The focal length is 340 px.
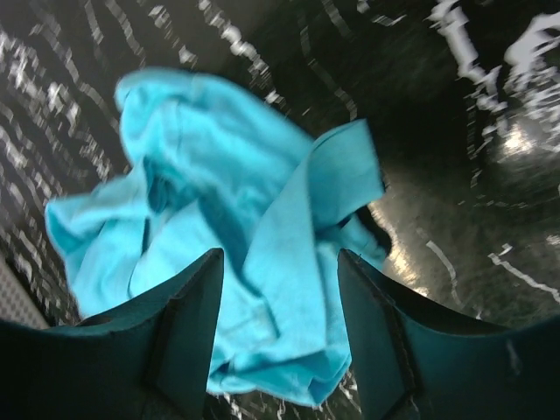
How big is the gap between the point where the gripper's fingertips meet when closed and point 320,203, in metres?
0.062

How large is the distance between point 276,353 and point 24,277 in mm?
460

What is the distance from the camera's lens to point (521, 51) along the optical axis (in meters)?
0.146

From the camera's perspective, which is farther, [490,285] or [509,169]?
[490,285]

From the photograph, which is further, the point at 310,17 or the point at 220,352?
the point at 220,352

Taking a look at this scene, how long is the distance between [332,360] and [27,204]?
408 millimetres

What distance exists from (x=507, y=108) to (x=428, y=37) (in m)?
0.050

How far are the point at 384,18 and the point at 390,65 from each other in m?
0.022

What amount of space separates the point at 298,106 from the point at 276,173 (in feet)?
0.141

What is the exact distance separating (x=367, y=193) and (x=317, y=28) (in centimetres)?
9.4

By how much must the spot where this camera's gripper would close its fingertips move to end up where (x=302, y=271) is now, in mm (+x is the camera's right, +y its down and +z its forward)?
(13, 14, 49)

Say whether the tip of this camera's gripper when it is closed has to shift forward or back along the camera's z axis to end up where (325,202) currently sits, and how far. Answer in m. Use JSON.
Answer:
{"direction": "forward", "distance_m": 0.051}

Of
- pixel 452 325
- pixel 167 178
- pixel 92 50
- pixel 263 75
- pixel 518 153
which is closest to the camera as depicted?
pixel 452 325

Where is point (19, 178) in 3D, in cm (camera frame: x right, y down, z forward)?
(-31.6, -4.2, 40.5)

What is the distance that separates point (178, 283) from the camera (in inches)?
4.14

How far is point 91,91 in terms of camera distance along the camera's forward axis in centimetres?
28.8

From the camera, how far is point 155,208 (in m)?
0.237

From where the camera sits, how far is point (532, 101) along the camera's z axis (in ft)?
0.492

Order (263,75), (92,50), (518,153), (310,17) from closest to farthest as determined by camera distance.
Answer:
(518,153) → (310,17) → (263,75) → (92,50)

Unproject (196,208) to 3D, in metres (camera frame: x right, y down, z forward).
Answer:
(-0.054, -0.003, 0.211)

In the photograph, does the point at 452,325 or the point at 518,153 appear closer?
the point at 452,325

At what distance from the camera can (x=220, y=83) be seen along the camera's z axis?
0.703ft

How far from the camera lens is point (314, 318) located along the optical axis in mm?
211

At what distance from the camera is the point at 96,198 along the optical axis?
0.263 metres

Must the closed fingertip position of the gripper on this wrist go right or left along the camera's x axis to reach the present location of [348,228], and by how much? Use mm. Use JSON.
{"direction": "right", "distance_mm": 40}

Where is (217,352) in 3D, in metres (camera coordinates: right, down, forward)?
(-0.050, 0.104, 0.257)

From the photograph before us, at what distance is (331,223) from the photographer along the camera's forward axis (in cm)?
20.3
